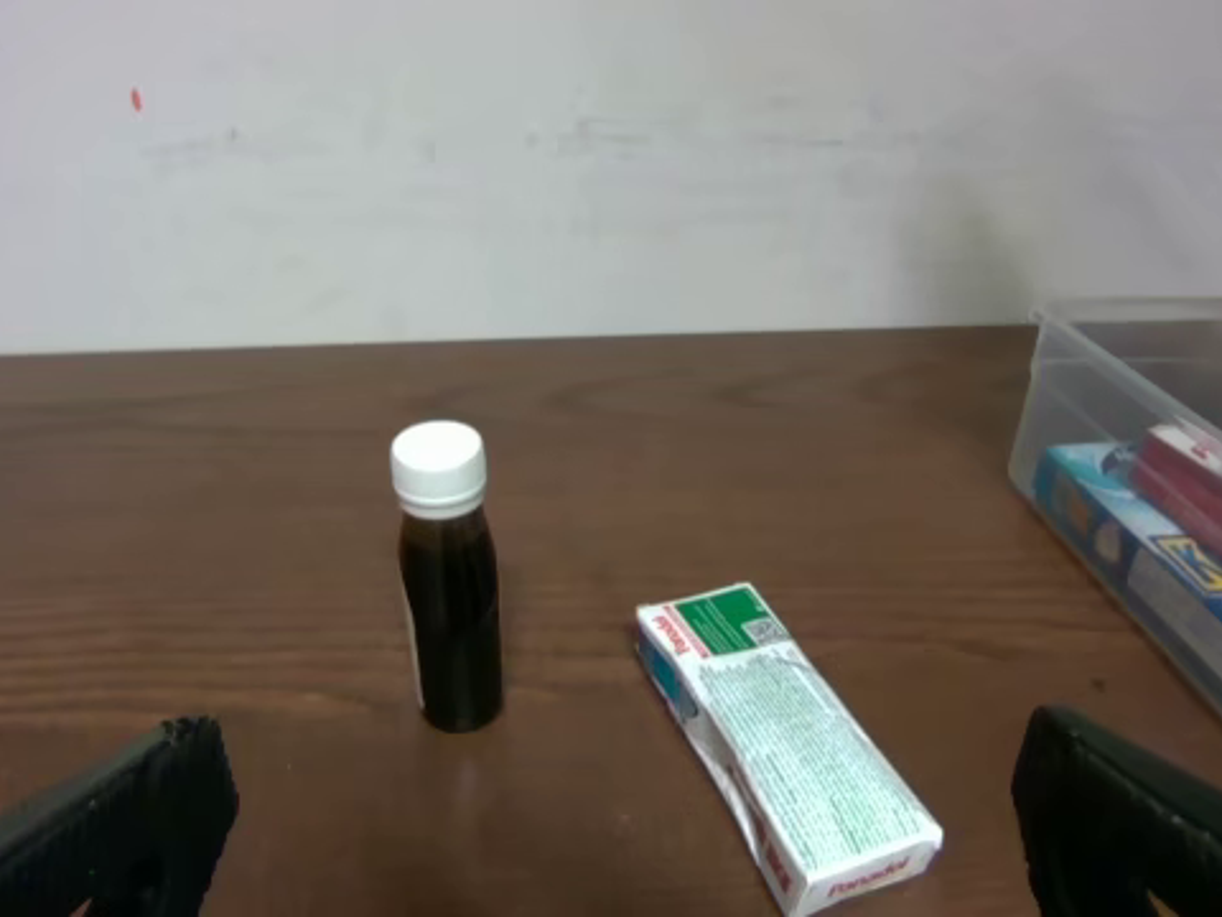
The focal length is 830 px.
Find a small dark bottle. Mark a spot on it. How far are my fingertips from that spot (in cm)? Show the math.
Where the fingertips would meet: pixel (595, 752), depth ≈ 9.5 cm
Small dark bottle: pixel (436, 454), depth ≈ 25.9 cm
Ahead = object depth - fingertip depth = 25.9 - 9.5 = 16.4 cm
Right of the fingertips ≈ -5.1 cm
Down from the fingertips ≈ -3.5 cm
Total distance = sqrt(ahead^2 + right^2 + down^2) = sqrt(16.4^2 + (-5.1)^2 + (-3.5)^2) = 17.5 cm
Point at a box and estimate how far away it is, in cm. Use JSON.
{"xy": [843, 836], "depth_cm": 24.1}
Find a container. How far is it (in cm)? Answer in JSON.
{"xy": [1205, 370], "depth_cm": 43.0}
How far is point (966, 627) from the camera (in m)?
0.358
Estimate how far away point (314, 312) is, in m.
0.588
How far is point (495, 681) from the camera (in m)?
0.305
